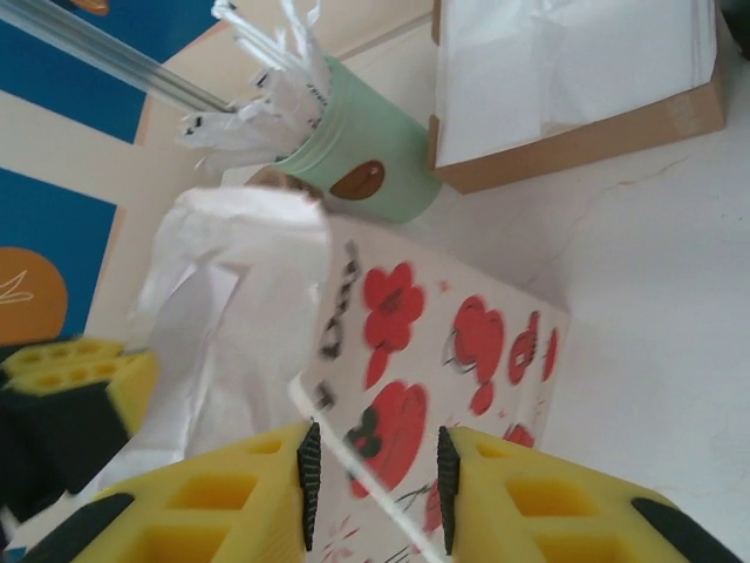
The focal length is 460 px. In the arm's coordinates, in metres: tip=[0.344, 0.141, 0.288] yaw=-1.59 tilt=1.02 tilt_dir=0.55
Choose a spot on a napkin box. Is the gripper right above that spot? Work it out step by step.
Napkin box: at (694, 112)
Spot straight below the gripper: (665, 443)
Error right in the picture ≈ 0.058 m
Error up in the picture ≈ 0.201 m
Picture right, in the arm's axes = (cos(yaw), sin(yaw)) = (cos(-1.59), sin(-1.59)) = (-0.019, -1.000)
Picture up, in the arm's axes = (-sin(yaw), cos(yaw)) = (1.000, -0.019)
Move = error right × picture right + error up × picture up = 0.058 × (-0.019, -1.000) + 0.201 × (1.000, -0.019) = (0.200, -0.062) m
Goal = tip + move = (0.344, 0.141) + (0.200, -0.062) = (0.544, 0.079) m
Distance to move = √(0.200² + (-0.062)²) = 0.209 m
Lined up (within 0.02 m)? 0.209 ≥ 0.02, so no
